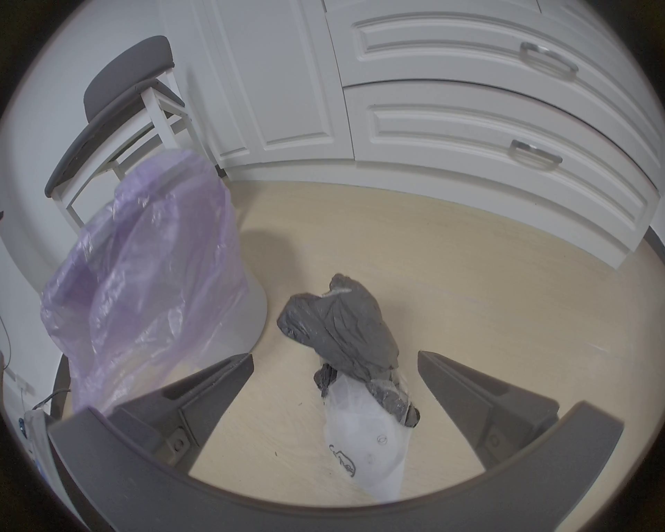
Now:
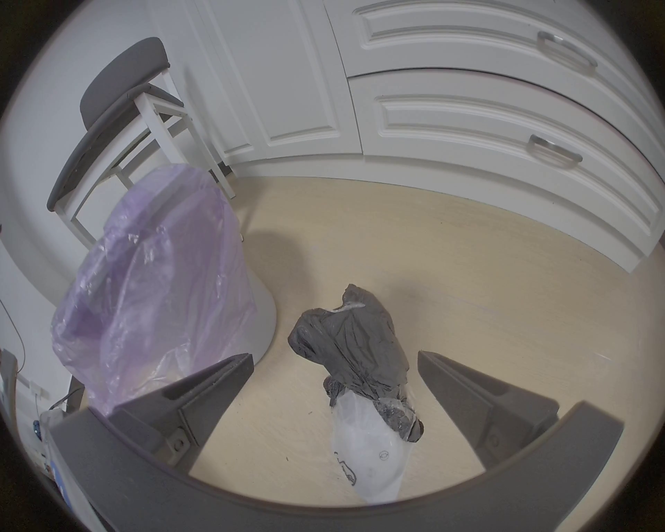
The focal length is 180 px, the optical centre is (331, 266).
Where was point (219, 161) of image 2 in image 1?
[215, 163]
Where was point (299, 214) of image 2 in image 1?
[291, 215]
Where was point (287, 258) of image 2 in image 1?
[279, 255]
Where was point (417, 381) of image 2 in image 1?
[408, 368]
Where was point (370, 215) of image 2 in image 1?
[360, 216]
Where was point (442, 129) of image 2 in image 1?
[429, 136]
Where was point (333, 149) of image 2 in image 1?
[326, 154]
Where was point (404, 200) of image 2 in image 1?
[392, 203]
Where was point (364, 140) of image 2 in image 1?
[356, 146]
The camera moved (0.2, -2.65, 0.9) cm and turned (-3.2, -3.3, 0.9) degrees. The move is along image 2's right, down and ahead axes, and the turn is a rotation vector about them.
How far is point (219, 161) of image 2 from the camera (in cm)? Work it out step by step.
Match in image 1: (215, 163)
Lens distortion: too large to triangulate
Depth by eye ≈ 90.4 cm
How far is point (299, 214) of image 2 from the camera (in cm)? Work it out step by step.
Match in image 1: (291, 215)
Lens distortion: small
Without the rotation = (291, 215) rotated by (3.2, 3.3, -0.9) degrees = (300, 205)
Shift in y = 205 - 214 = -9 px, too small to triangulate
Depth by eye ≈ 45.4 cm
